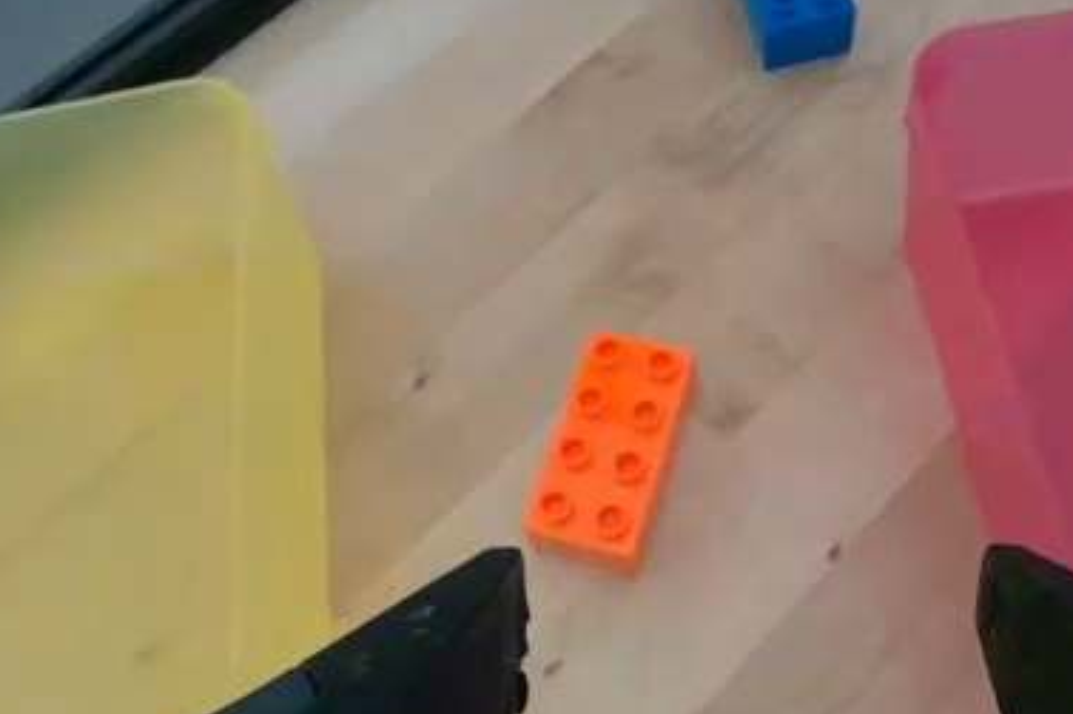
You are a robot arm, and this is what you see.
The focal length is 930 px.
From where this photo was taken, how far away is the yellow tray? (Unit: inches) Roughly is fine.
11 in
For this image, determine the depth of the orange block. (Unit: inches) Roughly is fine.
10 in
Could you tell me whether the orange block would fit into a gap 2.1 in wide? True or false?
True
